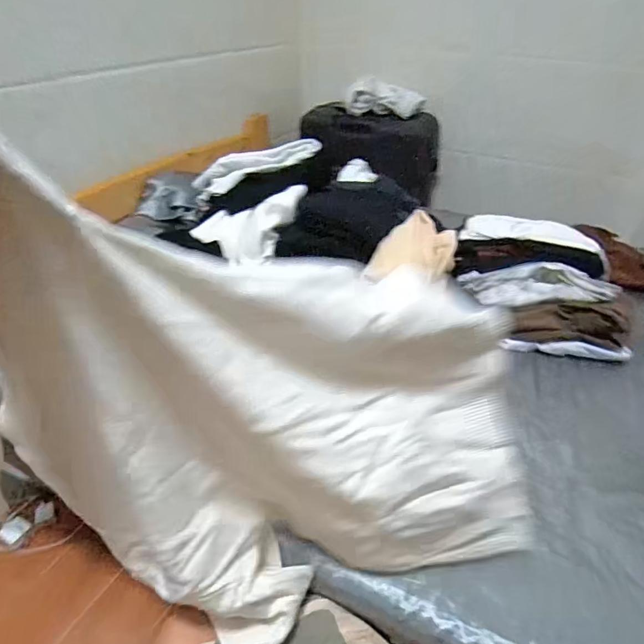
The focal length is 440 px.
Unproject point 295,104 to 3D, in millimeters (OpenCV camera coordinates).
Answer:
(-110, -901, 1871)

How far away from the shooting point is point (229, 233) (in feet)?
3.342

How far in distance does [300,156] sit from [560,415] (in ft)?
2.728

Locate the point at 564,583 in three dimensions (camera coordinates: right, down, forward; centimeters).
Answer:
(29.1, 31.4, 52.1)

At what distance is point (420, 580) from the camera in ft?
1.692

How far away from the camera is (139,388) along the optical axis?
40.1 cm

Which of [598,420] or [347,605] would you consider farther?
[598,420]

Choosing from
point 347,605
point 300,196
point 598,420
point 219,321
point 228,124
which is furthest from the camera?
point 228,124

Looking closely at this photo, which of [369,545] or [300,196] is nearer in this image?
[369,545]

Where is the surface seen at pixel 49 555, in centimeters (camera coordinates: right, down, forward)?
(-67.6, 58.0, 109.3)

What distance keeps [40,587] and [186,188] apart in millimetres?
1044

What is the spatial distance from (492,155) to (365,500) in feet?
5.350

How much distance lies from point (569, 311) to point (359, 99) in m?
1.048

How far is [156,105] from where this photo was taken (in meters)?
1.620

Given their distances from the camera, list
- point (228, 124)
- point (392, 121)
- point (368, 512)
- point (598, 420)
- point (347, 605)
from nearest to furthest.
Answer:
point (368, 512)
point (347, 605)
point (598, 420)
point (392, 121)
point (228, 124)

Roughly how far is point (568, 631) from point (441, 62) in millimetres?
1763

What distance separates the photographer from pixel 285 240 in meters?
1.007

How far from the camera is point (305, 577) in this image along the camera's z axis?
521 millimetres

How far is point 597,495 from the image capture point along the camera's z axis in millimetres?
619

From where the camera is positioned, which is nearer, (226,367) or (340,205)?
(226,367)

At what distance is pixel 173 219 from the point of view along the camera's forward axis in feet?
3.722

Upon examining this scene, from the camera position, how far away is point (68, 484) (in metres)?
0.481

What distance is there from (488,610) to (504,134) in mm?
1632
